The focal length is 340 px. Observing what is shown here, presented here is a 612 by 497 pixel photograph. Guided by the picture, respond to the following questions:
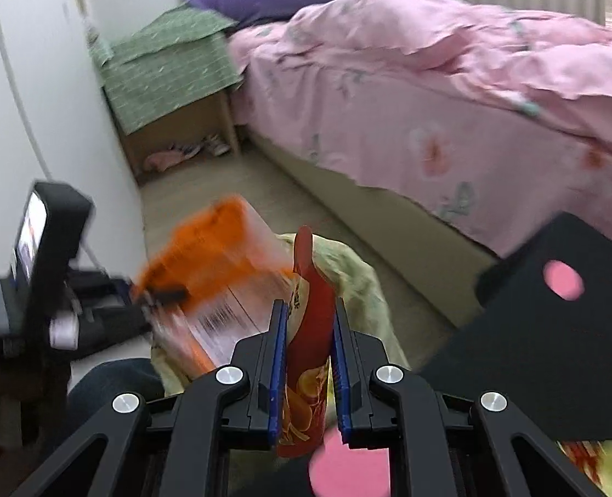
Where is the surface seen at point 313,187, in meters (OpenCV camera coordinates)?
(0.027, -0.222, 1.224)

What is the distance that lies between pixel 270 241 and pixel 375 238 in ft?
2.269

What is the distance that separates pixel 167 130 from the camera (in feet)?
5.741

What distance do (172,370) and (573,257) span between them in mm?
399

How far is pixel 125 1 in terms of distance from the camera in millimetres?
1278

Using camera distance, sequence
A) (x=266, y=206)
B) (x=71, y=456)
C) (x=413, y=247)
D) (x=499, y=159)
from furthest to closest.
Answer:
(x=266, y=206), (x=413, y=247), (x=499, y=159), (x=71, y=456)

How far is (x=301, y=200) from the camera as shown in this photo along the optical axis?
1329 mm

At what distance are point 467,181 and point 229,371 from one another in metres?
0.567

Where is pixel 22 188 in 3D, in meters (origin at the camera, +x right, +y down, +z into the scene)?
(-0.421, -0.079, 0.366)

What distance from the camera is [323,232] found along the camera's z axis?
116.2 centimetres

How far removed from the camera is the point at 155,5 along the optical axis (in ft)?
4.490

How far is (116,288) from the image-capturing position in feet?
0.849

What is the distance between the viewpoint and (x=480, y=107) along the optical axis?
1.450 feet

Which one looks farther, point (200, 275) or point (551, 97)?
point (551, 97)

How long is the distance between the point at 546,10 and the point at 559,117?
2039 millimetres

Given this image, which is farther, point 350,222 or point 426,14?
point 350,222

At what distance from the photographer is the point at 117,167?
1201 millimetres

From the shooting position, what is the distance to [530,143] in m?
0.388

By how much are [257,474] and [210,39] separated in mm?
1593

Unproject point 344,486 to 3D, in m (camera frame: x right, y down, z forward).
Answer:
(0.022, 0.143, 0.166)

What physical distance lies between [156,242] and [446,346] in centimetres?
128.1

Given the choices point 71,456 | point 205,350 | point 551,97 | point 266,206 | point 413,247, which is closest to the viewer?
point 71,456

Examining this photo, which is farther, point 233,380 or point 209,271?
point 209,271
